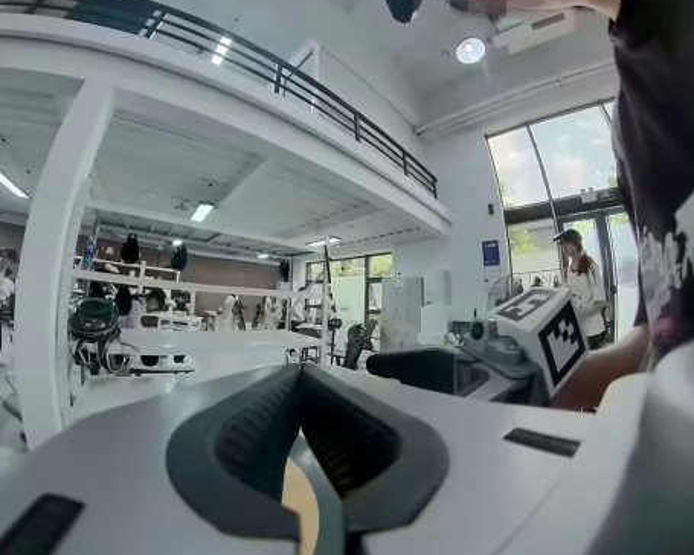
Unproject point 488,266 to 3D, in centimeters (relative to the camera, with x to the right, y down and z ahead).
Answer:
(251.3, -15.5, 392.8)

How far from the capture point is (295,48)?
8.418ft

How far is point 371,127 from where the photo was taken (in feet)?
9.647

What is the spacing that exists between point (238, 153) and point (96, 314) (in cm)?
196.7

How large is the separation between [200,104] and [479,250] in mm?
4538

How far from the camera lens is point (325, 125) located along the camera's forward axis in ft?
6.220

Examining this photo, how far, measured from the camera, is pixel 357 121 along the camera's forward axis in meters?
2.709

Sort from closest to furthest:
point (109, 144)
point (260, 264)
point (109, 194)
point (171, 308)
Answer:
point (109, 144) < point (109, 194) < point (171, 308) < point (260, 264)

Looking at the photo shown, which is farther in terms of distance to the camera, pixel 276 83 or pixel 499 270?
pixel 499 270

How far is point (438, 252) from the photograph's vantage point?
4.509 meters

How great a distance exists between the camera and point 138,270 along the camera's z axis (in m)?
4.041

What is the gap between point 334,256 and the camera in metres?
5.959

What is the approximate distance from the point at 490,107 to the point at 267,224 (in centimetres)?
491.4

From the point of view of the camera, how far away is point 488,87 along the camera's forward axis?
3.413m

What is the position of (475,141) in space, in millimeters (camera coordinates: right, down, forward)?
(2677, -2610, 4013)

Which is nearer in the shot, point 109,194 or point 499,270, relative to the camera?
point 109,194

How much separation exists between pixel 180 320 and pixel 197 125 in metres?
3.681

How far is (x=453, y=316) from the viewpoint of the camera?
13.919ft

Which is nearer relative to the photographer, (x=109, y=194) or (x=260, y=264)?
(x=109, y=194)

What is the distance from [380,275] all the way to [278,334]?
12.225 feet

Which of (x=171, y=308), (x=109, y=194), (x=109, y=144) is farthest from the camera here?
(x=171, y=308)

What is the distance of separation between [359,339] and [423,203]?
2315 mm

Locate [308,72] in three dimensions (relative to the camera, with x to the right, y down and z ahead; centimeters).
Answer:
(-42.8, -302.8, 261.6)
